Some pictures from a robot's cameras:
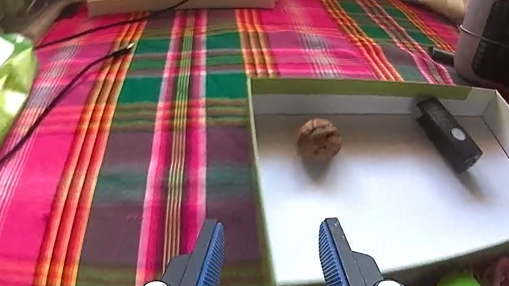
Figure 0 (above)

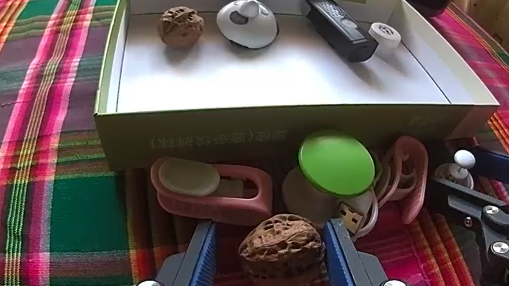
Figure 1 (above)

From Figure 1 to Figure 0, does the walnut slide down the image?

No.

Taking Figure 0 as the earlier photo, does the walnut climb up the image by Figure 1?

No.

